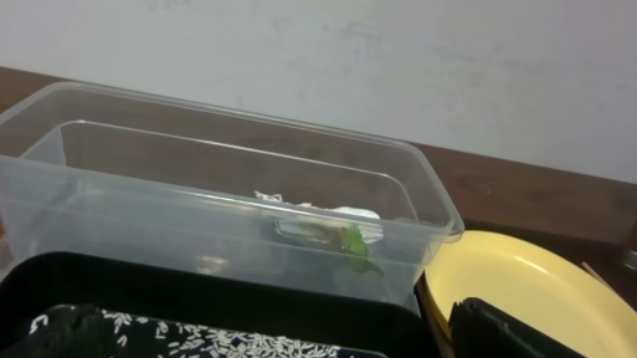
What's the fingertip-to-target distance if the target is the plate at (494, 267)? Roughly 360 millimetres.
